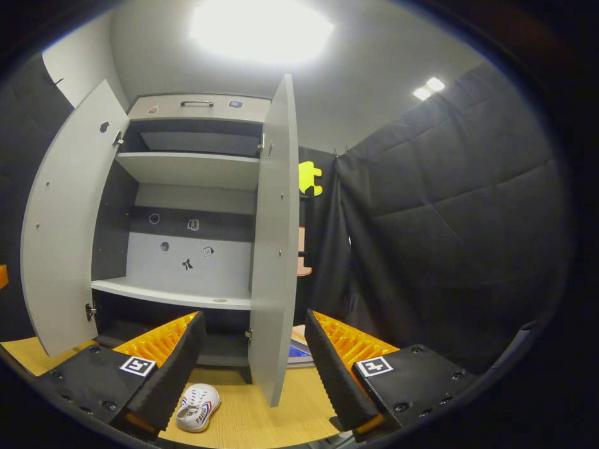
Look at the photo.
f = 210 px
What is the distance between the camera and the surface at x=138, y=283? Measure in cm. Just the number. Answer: 56.2
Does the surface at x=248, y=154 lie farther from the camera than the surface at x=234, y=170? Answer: yes
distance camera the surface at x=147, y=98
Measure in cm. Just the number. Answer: 44.2
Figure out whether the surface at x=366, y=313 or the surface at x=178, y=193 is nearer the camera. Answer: surface at x=178, y=193
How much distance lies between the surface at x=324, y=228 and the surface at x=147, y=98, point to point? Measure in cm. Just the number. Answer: 119.9
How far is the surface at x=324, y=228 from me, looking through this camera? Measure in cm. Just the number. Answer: 126.5
